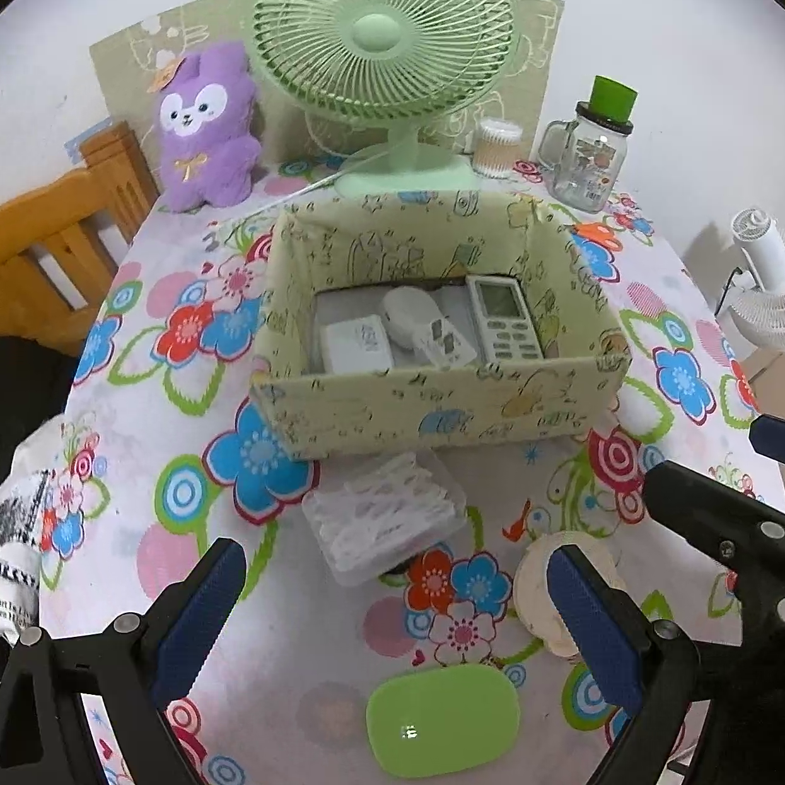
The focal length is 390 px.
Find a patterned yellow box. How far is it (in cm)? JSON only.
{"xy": [440, 410], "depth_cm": 20.0}
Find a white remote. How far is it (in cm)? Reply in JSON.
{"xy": [502, 319], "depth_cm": 27.4}
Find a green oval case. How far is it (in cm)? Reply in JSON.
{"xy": [443, 719], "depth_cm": 18.4}
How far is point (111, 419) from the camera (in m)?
0.267
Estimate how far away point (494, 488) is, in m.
0.251
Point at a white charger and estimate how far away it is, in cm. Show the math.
Position in the image: (355, 347)
Edges: (321, 354), (388, 340)
Size in pixels = sqrt((388 - 321)^2 + (354 - 340)^2) = 68 px
Physical size ≈ 4.6 cm
Distance from the camera = focal length * physical size / size in pixels = 390 * 4.6 / 68 = 26.4 cm
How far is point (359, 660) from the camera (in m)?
0.205
